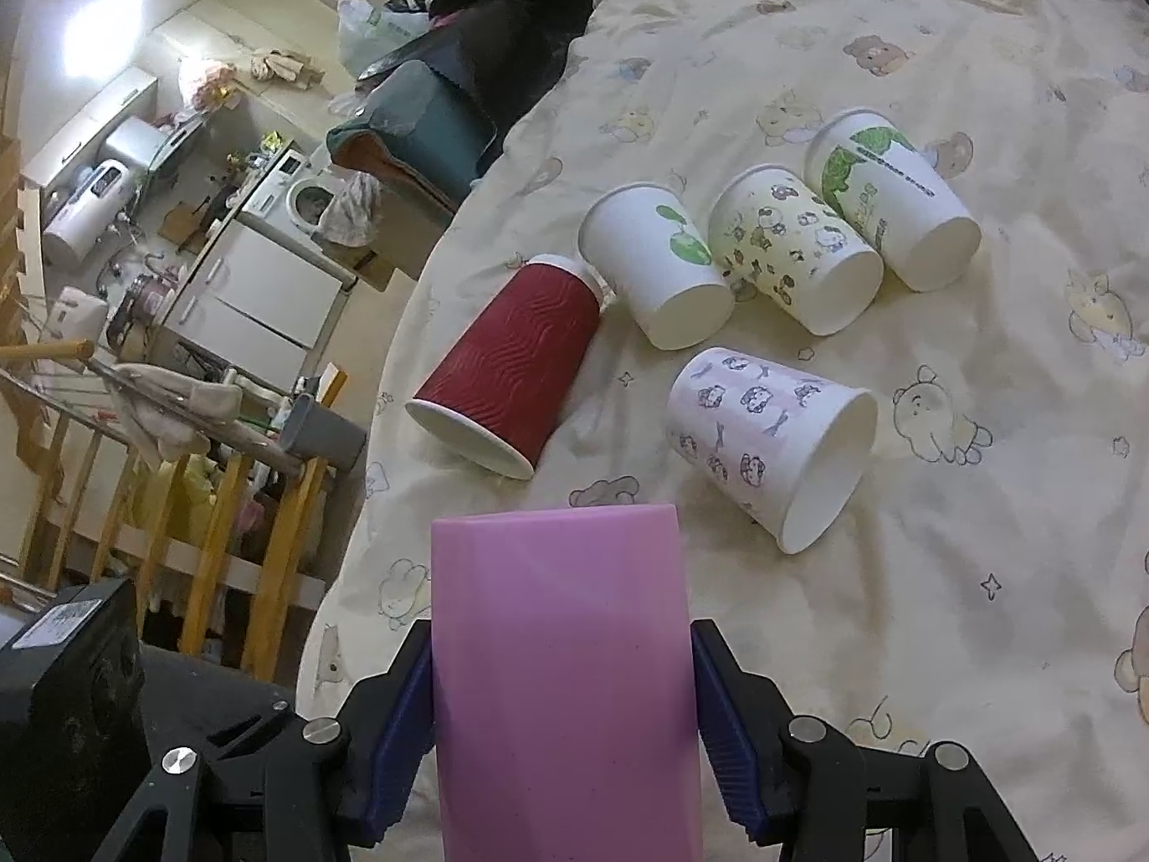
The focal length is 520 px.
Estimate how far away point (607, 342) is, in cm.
31.0
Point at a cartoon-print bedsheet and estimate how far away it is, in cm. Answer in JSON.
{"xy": [996, 584], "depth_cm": 14.2}
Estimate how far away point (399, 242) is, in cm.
85.7
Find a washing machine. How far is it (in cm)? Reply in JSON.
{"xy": [289, 202], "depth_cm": 212.3}
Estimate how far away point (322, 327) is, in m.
2.362
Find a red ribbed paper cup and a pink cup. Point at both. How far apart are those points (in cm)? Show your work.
Red ribbed paper cup: at (494, 398), depth ~ 27.0 cm
Pink cup: at (568, 765), depth ~ 8.6 cm
Offset in the image plane ~ 11.0 cm
Depth offset = 27.0 - 8.6 = 18.4 cm
Straight-line distance = sqrt(offset in the image plane**2 + depth offset**2) = sqrt(11.0**2 + 18.4**2) = 21.4 cm
